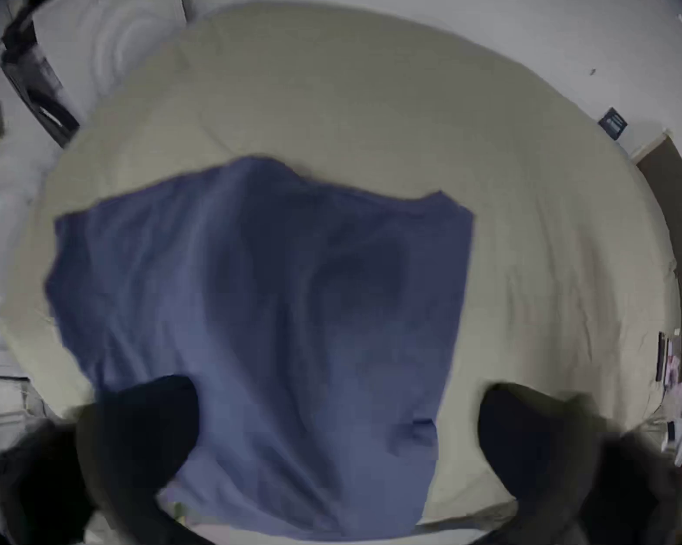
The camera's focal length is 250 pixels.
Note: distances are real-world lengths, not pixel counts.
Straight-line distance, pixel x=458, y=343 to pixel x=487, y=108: 424 mm.
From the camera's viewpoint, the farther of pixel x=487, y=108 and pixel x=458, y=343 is pixel x=487, y=108.
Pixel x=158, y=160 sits 235 mm from the camera.
